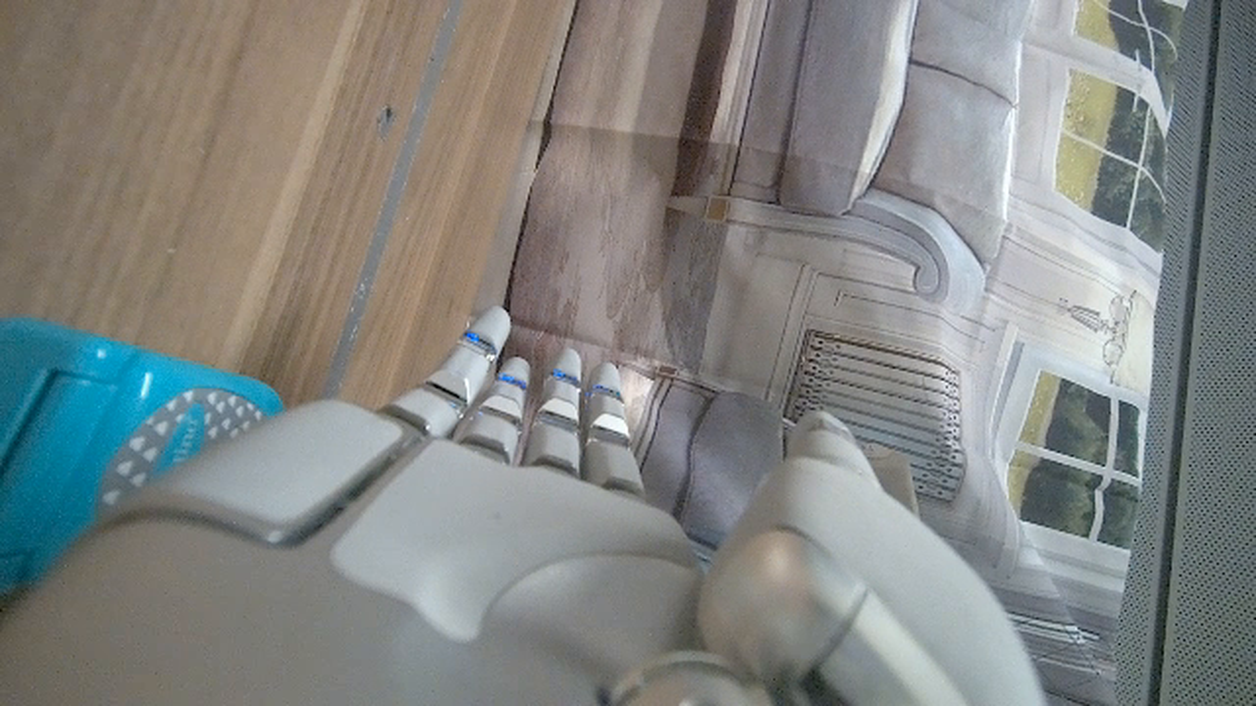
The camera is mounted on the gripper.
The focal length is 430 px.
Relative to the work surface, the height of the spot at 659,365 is 23 cm.
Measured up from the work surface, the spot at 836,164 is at 34 cm.
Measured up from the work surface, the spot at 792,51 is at 27 cm.
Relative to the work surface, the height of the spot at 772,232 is 30 cm.
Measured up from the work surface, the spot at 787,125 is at 29 cm.
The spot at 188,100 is 0 cm above the work surface.
